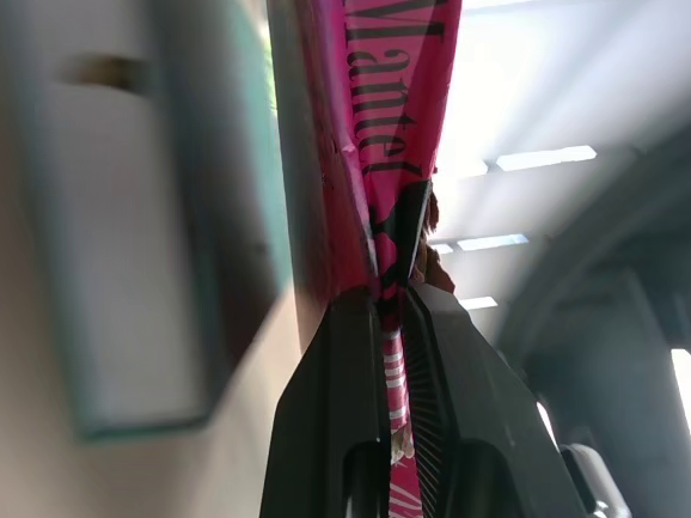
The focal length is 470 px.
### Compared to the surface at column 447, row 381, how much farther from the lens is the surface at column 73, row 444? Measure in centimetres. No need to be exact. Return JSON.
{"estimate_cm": 3}

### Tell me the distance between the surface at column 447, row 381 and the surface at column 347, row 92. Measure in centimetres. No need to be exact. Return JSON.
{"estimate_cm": 5}

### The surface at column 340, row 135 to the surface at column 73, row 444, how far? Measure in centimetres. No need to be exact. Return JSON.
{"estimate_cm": 9}

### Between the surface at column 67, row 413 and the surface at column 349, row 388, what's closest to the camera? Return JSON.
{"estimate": "surface at column 349, row 388"}

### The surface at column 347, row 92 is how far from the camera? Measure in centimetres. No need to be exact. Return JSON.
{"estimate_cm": 8}

